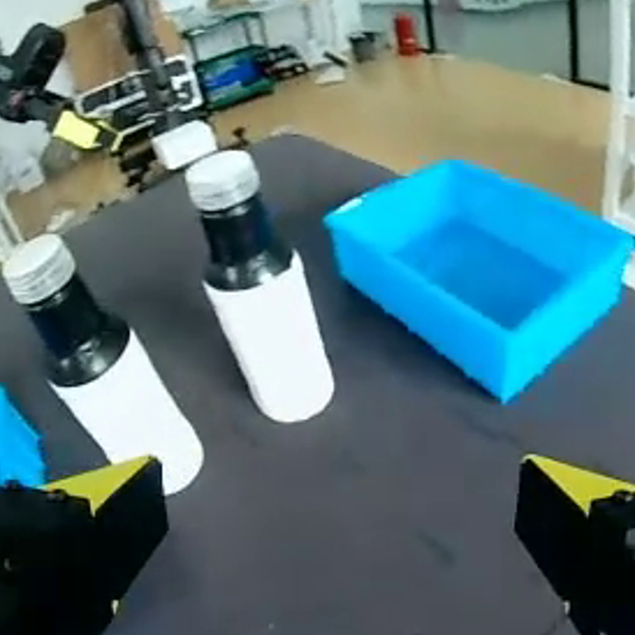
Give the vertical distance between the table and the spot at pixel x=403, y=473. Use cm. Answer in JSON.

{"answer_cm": 0.0}

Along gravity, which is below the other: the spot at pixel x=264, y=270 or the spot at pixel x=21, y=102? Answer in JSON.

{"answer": "spot at pixel x=264, y=270"}

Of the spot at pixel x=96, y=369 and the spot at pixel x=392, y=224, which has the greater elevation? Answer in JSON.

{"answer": "spot at pixel x=96, y=369"}

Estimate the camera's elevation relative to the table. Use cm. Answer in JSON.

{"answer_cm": 29.5}

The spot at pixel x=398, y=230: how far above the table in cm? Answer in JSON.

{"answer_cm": 2.8}

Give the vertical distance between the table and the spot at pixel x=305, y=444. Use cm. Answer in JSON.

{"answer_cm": 0.0}

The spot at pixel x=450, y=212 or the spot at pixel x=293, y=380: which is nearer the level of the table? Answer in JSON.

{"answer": "spot at pixel x=450, y=212"}

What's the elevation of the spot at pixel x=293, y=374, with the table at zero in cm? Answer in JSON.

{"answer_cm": 4.8}

